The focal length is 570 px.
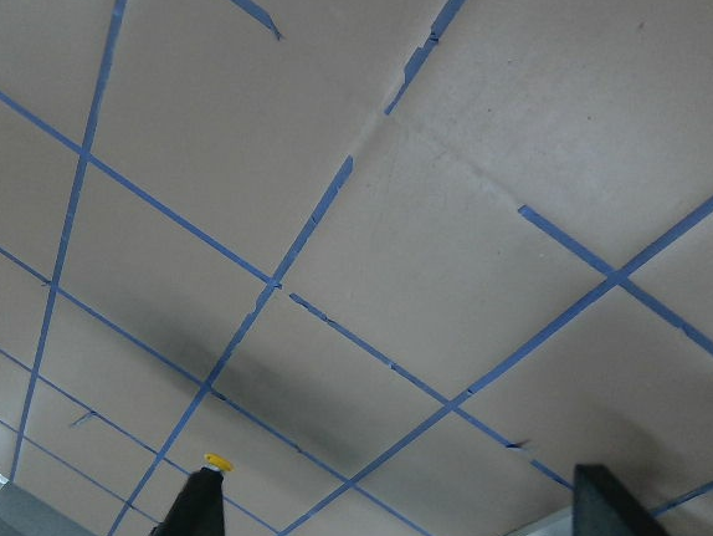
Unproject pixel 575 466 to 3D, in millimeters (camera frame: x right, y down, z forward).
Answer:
(241, 218, 629)

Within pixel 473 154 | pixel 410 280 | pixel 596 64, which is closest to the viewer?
pixel 596 64

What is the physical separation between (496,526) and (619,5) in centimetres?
62.6

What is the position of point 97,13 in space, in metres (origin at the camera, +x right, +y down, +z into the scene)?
(-0.227, -0.223, 0.501)

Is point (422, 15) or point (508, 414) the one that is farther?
point (508, 414)

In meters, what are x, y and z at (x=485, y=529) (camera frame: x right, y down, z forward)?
(0.169, 0.343, 0.754)

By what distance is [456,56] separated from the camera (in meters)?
0.424

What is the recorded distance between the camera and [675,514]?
2.041 ft

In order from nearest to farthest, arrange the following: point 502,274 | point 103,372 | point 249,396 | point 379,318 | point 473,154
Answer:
point 473,154 < point 502,274 < point 379,318 < point 249,396 < point 103,372

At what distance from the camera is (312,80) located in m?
0.472

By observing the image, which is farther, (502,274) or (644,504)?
(644,504)

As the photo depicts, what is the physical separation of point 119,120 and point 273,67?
0.606 ft

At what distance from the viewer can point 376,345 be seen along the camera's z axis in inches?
24.53

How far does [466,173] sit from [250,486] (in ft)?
2.119

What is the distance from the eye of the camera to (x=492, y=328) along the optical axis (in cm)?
55.9

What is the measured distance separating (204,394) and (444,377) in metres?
0.352

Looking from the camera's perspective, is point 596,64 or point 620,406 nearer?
point 596,64

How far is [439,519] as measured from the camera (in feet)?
2.542

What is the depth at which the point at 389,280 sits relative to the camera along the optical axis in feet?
1.859

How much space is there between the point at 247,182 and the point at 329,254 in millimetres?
106

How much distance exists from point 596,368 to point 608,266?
117 millimetres

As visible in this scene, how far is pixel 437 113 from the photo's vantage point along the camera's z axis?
1.487 ft

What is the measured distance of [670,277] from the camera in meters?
0.468
